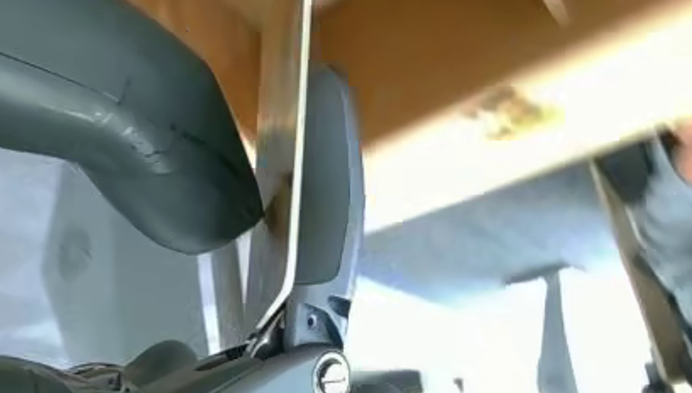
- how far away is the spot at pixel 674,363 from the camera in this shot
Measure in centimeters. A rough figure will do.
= 214
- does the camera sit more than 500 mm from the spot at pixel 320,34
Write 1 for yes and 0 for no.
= 0
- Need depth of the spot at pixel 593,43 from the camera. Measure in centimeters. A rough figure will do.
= 21
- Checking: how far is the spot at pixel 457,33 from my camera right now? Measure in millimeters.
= 228
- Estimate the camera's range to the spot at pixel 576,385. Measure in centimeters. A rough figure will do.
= 367
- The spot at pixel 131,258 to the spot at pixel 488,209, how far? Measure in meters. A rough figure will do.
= 1.98
